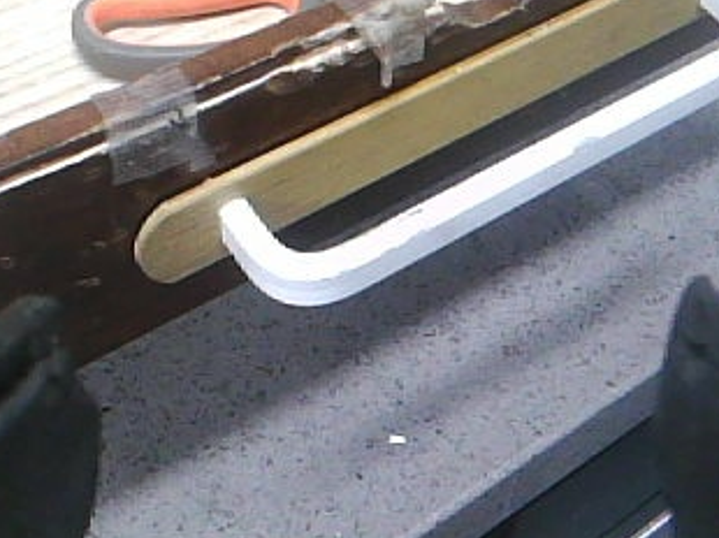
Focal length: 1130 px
(1) Taking 30 centimetres as the threshold, is pixel <200, 462> beyond it from the camera? Yes or no?
Solution: yes
(2) Based on this photo, what's the distance between pixel <469, 214> and pixel <553, 86> in centimetres?
Solution: 4.9 centimetres
(3) How far from the camera would you say pixel <553, 86> is in centimetres?
Solution: 29.9 centimetres
(4) Distance between pixel <420, 230> and pixel <75, 397> please
Use centimetres.
Solution: 16.4 centimetres
(5) How far does the camera sit from pixel <483, 462> in centimetres?
Solution: 38.8 centimetres
